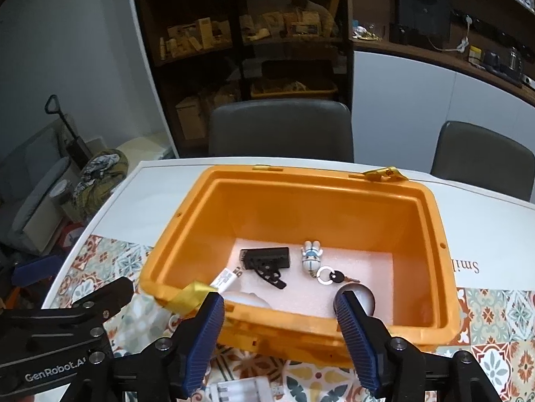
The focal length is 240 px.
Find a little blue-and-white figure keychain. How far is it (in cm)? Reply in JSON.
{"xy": [311, 260], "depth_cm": 33.2}
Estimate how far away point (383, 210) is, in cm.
28.8
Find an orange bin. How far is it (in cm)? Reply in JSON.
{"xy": [439, 240], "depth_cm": 20.5}
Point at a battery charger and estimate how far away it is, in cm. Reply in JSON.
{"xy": [243, 397], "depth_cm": 24.8}
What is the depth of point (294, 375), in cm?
26.9
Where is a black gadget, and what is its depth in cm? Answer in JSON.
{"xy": [265, 262], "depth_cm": 33.8}
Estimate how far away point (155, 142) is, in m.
1.31
